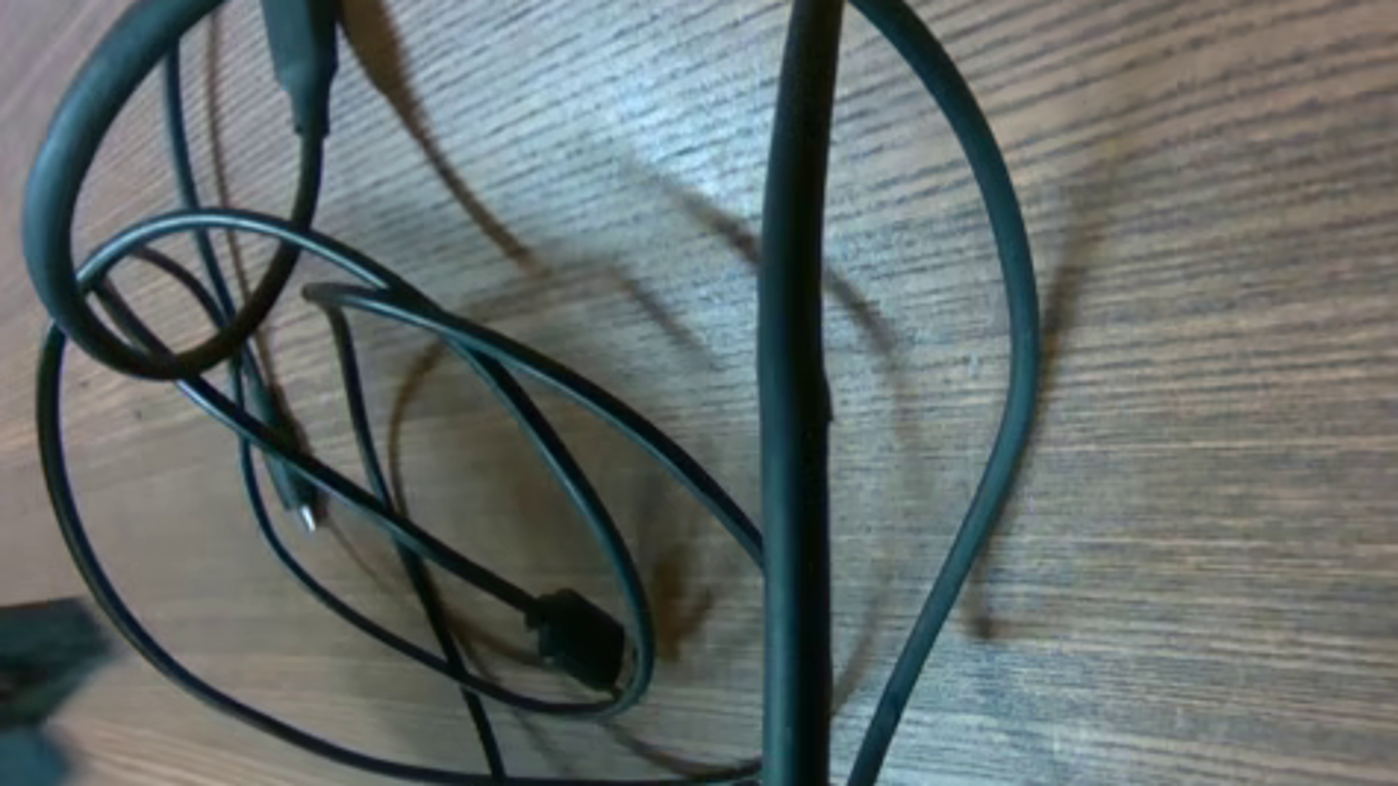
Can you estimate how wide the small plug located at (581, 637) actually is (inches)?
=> 0.6
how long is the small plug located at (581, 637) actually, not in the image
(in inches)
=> 0.9
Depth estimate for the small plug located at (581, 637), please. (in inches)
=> 8.1
